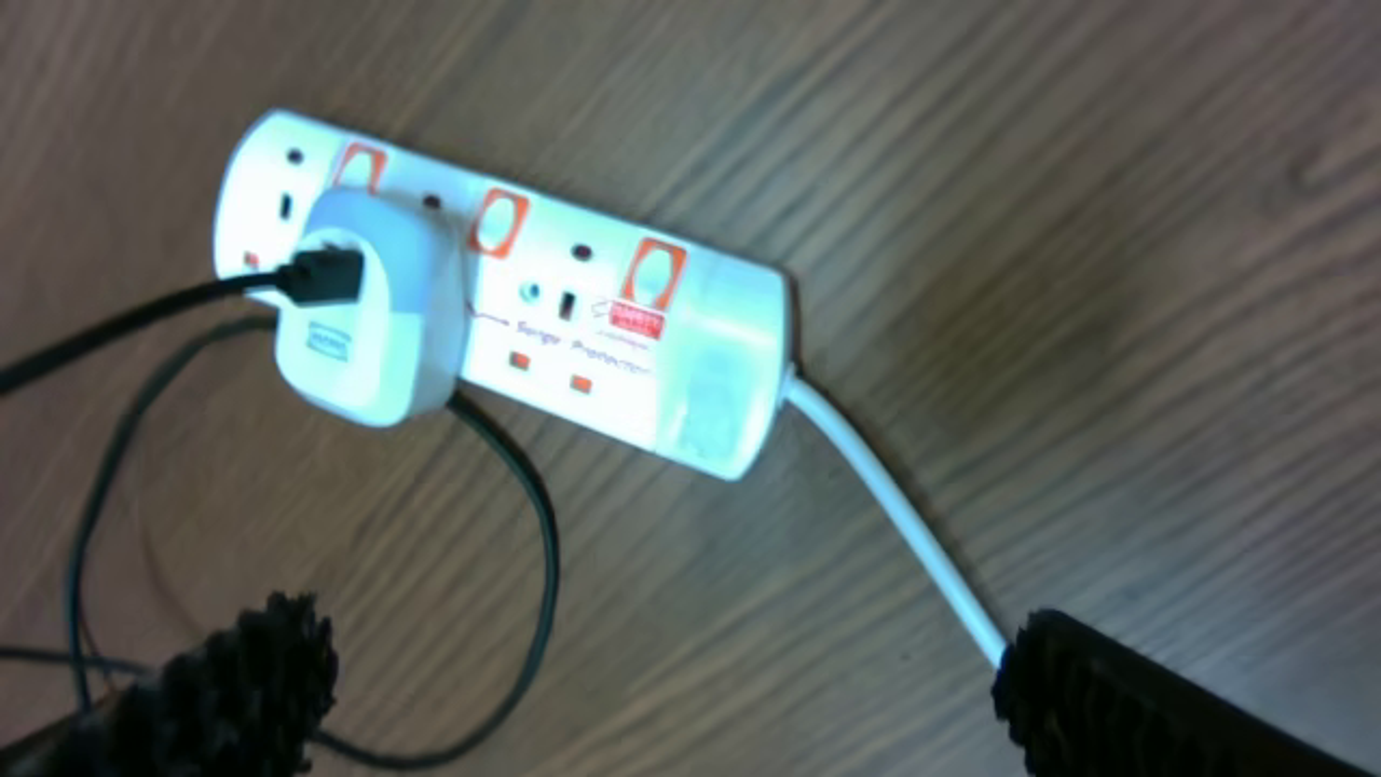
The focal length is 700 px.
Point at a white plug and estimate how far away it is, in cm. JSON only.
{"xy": [367, 352], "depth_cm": 20.0}
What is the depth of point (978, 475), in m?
0.22
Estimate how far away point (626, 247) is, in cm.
21.2
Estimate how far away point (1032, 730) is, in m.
0.09
